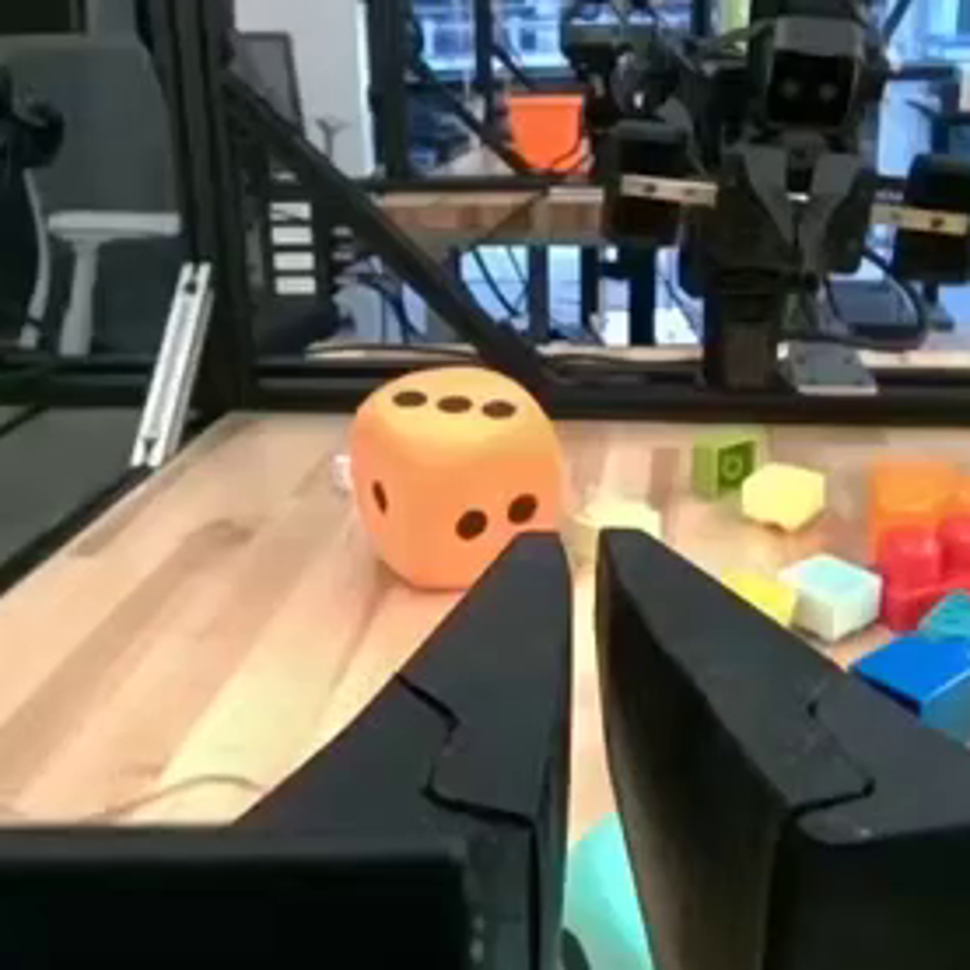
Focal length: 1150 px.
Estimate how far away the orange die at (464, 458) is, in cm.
53.7
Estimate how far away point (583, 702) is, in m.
0.441
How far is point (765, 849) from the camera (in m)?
0.065
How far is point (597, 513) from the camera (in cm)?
60.7
